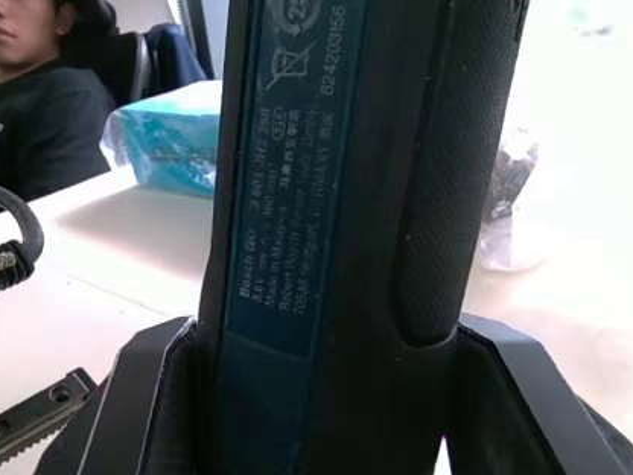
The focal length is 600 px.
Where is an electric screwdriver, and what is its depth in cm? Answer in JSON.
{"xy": [372, 58], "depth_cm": 6.1}
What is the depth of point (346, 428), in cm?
7.4
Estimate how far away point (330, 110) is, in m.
0.063
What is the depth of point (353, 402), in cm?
7.3
